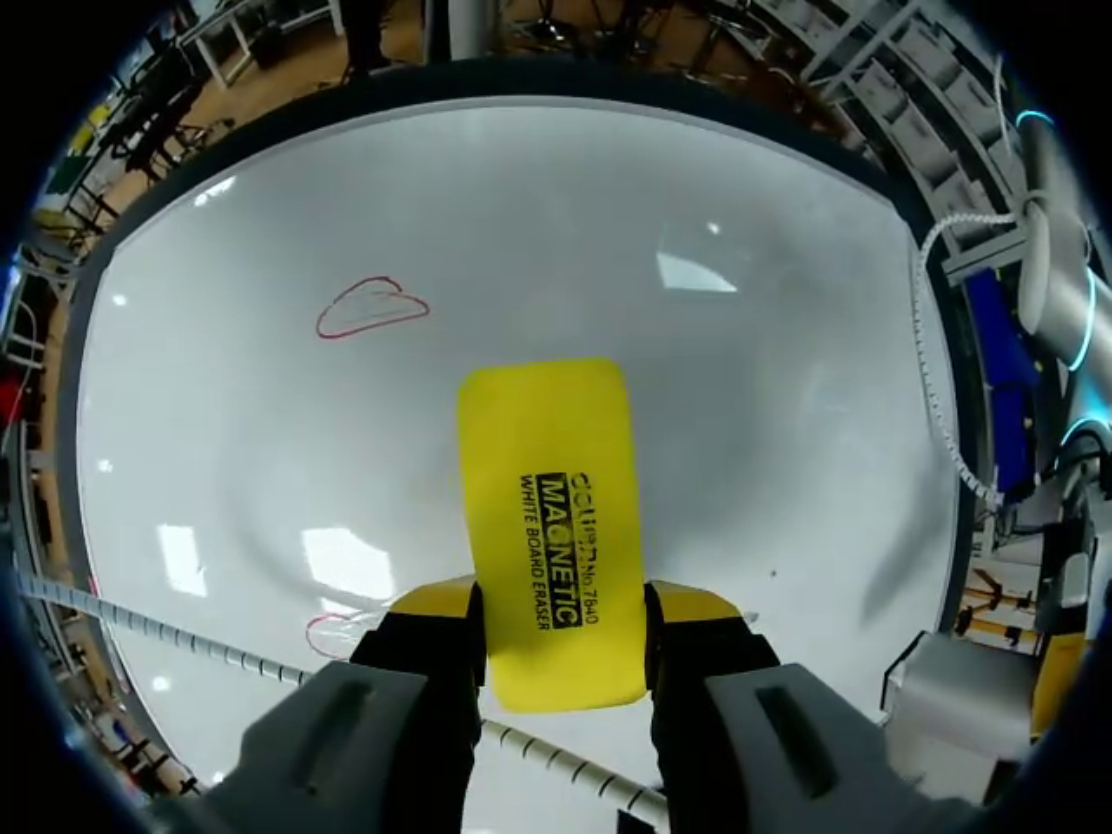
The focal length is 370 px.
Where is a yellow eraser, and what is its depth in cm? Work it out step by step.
Pixel: (546, 433)
Edges: (471, 543), (639, 529)
Apparent size = √((639 − 471)² + (543 − 529)²) = 169 px
Actual size ≈ 4.5 cm
Depth = focal length × actual size ÷ apparent size = 370 × 4.5 ÷ 169 = 9.9 cm
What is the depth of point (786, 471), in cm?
17.1
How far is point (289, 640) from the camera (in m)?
0.126
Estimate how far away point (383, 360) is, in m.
0.147
